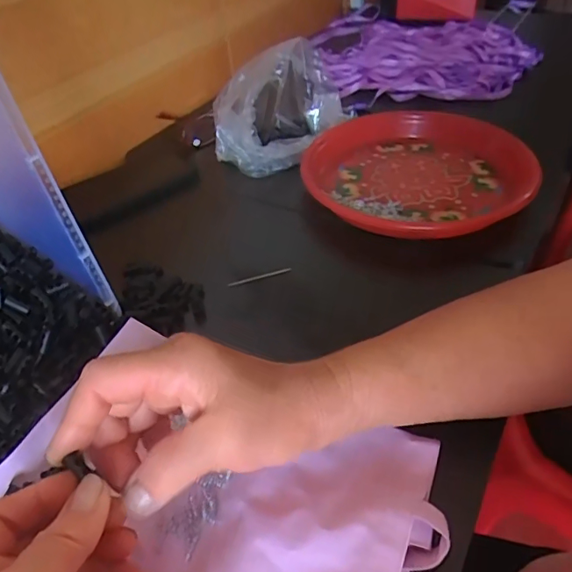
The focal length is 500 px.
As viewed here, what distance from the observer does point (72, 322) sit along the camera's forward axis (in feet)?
1.242

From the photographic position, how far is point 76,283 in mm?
398

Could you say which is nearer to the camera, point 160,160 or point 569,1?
point 160,160

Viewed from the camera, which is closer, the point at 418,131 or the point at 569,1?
the point at 418,131

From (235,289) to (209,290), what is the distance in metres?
0.023

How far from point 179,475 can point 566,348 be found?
0.231 meters

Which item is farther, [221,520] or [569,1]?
[569,1]

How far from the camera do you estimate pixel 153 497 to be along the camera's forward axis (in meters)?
0.231

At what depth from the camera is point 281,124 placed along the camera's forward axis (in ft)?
2.044

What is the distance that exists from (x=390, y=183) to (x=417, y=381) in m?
0.308

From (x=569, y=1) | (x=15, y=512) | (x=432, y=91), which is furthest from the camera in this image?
(x=569, y=1)

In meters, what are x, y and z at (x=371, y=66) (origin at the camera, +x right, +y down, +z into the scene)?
(0.126, -0.323, 0.730)

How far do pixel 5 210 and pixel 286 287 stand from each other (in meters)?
0.236

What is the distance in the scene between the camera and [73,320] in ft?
1.242

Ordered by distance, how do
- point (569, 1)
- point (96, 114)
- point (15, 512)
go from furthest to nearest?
1. point (569, 1)
2. point (96, 114)
3. point (15, 512)

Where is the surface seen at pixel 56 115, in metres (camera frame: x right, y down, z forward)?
(-0.273, -0.203, 0.591)

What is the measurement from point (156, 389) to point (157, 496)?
5.1 centimetres

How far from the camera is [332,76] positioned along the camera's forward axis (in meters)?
0.756

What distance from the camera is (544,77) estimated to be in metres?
0.811

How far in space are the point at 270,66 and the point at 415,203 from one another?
0.725 ft

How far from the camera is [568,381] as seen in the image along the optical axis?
303 mm

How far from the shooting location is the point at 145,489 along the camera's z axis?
23.1 centimetres

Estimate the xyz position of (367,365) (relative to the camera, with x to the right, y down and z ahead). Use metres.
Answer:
(0.044, 0.043, 0.270)
